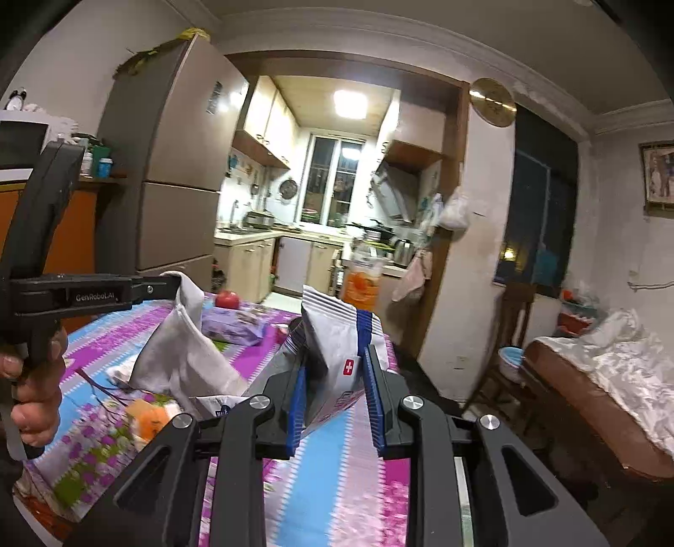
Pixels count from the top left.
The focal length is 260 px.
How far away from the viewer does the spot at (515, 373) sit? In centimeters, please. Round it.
109 cm from the camera.

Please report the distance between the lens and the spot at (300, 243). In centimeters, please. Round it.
Its depth is about 313 cm.

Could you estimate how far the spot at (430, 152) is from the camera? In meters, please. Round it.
About 1.55 m.

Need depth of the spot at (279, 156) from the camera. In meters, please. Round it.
2.67 m.

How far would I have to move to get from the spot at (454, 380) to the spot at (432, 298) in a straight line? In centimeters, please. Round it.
Looks like 65 cm.

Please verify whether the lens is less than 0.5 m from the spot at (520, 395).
No.

